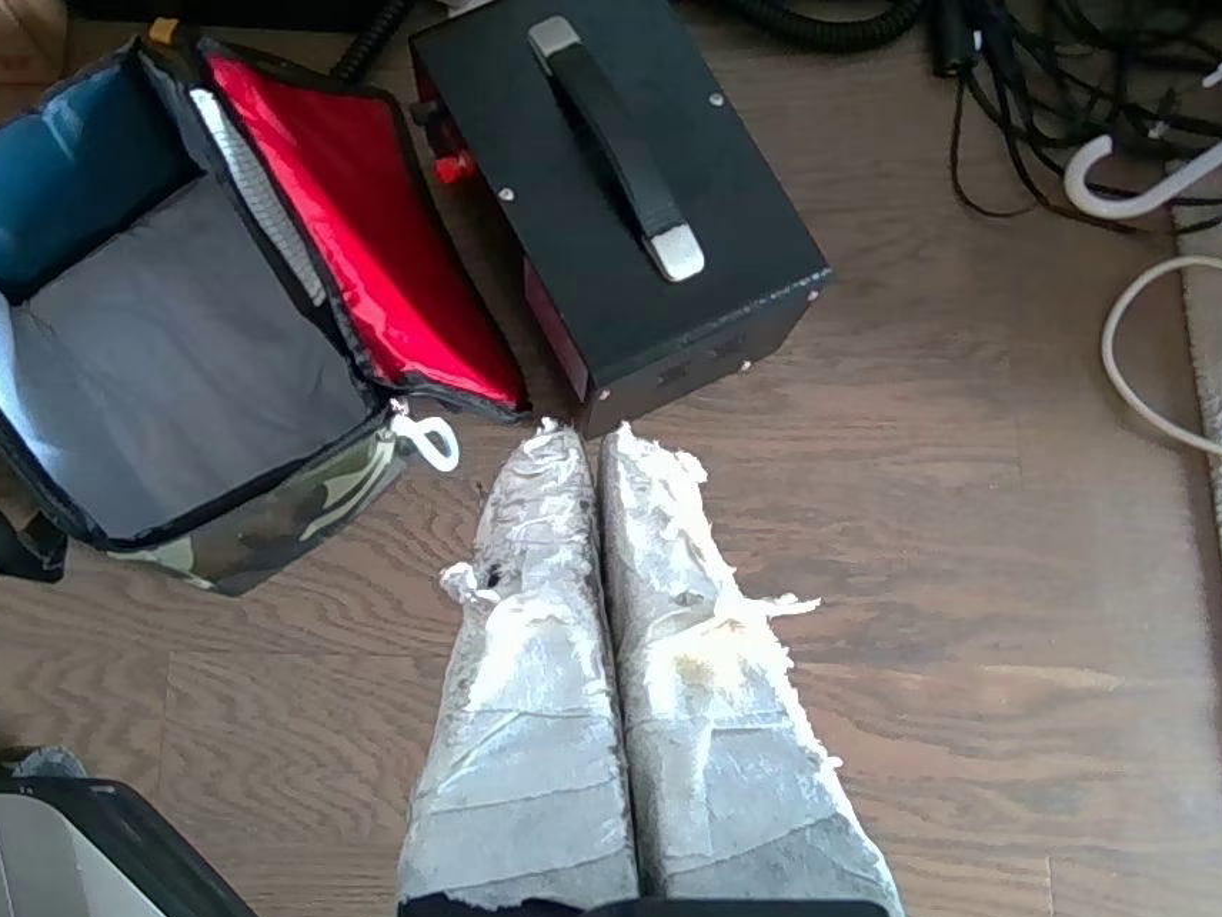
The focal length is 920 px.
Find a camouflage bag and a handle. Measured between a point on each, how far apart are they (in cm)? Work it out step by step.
Camouflage bag: at (194, 294), depth: about 72.0 cm
Handle: at (568, 62), depth: about 58.5 cm
Offset across the image: about 30.6 cm
Depth offset = 72.0 - 58.5 = 13.5 cm
Distance = sqrt(offset across the image^2 + depth offset^2) = sqrt(30.6^2 + 13.5^2) = 33.4 cm
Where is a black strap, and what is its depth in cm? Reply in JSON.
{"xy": [42, 544], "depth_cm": 58.6}
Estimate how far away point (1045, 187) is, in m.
0.721
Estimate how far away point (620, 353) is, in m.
0.558
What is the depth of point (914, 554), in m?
0.669
